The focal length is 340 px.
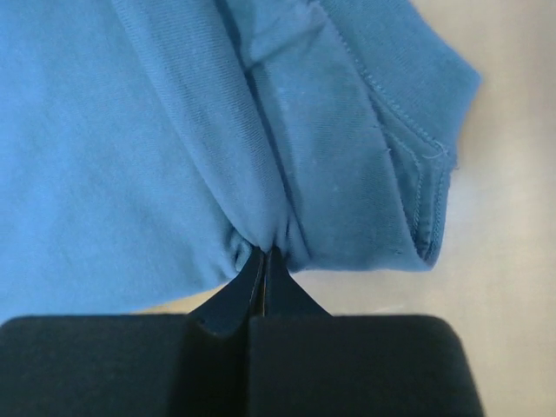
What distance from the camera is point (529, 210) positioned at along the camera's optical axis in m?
0.125

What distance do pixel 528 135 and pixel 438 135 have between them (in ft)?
0.092

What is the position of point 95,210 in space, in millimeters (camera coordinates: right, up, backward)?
(-89, 0, -165)

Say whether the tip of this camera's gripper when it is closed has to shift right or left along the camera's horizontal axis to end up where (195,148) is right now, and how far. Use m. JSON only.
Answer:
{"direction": "left", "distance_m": 0.029}

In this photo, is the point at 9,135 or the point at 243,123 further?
the point at 9,135

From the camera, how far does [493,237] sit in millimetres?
133

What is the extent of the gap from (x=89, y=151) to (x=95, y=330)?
0.147 metres

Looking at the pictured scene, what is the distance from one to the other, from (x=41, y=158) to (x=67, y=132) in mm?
22

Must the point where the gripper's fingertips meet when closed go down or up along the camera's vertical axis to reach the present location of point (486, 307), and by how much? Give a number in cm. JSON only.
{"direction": "down", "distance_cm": 2.2}

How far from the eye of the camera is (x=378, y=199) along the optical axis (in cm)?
14.2

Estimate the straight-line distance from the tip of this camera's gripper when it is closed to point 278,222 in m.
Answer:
0.015

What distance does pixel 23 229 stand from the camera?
7.00 inches

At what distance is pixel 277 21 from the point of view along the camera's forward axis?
120mm

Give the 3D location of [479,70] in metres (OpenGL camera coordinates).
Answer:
(0.065, 0.046, -0.111)

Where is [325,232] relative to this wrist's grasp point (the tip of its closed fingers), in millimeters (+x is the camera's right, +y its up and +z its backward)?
(25, 10, -3)

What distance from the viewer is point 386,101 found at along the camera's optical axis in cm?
12.7

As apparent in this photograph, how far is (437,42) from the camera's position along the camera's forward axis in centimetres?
11.3

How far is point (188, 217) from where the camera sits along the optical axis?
15.6 cm

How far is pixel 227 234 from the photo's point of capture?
156 millimetres

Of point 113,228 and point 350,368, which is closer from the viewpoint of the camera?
point 350,368

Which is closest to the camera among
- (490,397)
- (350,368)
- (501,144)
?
(350,368)

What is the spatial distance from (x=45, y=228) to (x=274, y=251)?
0.403ft

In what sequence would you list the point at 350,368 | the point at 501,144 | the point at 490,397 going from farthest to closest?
the point at 490,397, the point at 501,144, the point at 350,368

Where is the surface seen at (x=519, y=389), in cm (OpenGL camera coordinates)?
(11.5, -8.5, -16.2)

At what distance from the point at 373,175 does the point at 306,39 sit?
0.057 m
